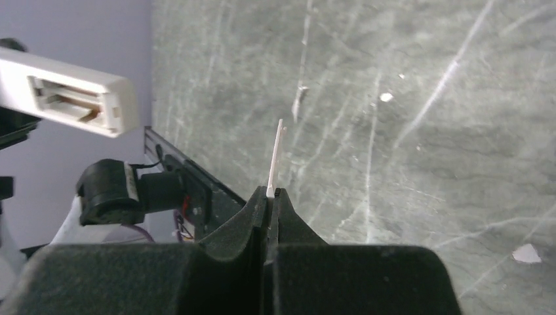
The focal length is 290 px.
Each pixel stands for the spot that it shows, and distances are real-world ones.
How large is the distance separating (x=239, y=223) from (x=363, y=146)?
12.6 centimetres

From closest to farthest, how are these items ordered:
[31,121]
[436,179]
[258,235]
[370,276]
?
1. [370,276]
2. [258,235]
3. [436,179]
4. [31,121]

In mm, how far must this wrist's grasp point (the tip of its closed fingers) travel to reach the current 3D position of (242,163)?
184

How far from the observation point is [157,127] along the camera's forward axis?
61.5 cm

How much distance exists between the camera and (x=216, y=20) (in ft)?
1.177

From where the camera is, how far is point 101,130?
0.578 ft

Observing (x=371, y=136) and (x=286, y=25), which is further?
(x=286, y=25)

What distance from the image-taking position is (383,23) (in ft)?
0.581

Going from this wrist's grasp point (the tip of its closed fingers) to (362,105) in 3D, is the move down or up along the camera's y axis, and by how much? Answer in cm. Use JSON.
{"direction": "up", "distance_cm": 5.3}

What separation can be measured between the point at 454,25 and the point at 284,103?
5.72 inches

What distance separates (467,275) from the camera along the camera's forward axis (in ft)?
0.484

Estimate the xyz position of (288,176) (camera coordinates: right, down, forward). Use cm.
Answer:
(0.5, 1.8, 26.3)

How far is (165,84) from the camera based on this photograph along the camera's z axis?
0.547 metres

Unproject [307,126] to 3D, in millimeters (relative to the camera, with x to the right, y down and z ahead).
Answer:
(21, -24, 237)

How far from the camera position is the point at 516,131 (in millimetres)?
128

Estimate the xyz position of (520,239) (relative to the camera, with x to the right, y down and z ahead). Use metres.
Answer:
(0.109, 0.038, 0.129)

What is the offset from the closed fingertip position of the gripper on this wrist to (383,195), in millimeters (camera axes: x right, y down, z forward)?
(71, 7, 35)

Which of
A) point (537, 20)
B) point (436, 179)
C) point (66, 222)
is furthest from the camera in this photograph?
point (66, 222)

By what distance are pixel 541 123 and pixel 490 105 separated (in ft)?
0.068

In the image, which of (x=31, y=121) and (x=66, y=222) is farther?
(x=66, y=222)

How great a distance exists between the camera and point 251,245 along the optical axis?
0.234ft

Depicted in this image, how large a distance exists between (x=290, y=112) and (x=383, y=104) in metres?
0.093

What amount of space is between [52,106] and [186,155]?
0.295 m

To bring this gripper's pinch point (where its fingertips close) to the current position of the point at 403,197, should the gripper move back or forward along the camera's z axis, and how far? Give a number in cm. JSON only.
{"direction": "forward", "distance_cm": 2.4}

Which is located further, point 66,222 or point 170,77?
point 170,77

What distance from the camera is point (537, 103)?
0.399 ft

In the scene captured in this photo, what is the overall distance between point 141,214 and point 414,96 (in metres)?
0.386
